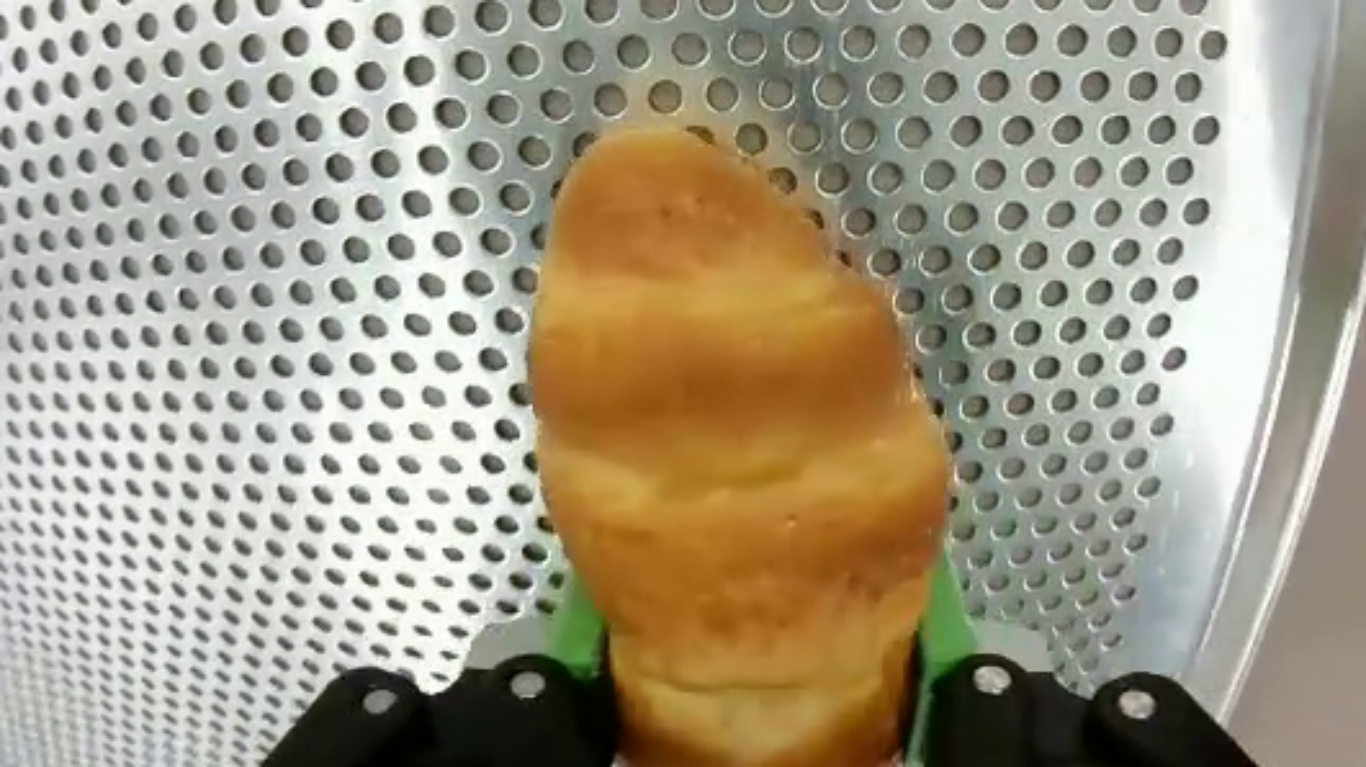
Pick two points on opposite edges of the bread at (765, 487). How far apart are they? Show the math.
Physical size ≈ 4.8 cm
Endpoints: (568, 546), (943, 435)
Size in pixels = √((943 − 568)² + (546 − 435)²) = 391 px
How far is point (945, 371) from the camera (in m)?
0.155
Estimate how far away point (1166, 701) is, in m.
0.096
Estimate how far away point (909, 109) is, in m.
0.135
